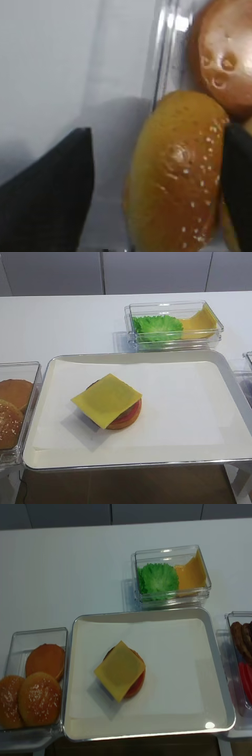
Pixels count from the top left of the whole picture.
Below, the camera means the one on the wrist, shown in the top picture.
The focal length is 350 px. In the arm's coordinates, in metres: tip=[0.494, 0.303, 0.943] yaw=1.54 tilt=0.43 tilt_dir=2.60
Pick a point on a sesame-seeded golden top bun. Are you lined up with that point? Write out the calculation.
Sesame-seeded golden top bun: at (176, 182)
Spot straight below the gripper: (135, 144)
Error right in the picture: about 0.017 m
Error up in the picture: about -0.016 m
Picture right, in the arm's axes = (cos(yaw), sin(yaw)) = (cos(1.54), sin(1.54)) = (0.031, 1.000)
Picture up, in the arm's axes = (-sin(yaw), cos(yaw)) = (-1.000, 0.031)
Move = error right * picture right + error up * picture up = 0.017 * (0.031, 1.000) + (-0.016) * (-1.000, 0.031) = (0.017, 0.017) m
Goal = tip + move = (0.494, 0.303) + (0.017, 0.017) = (0.511, 0.320) m
Distance to move = sqrt(0.017^2 + 0.017^2) = 0.024 m
Lined up (within 0.02 m)? 0.024 >= 0.02, so no
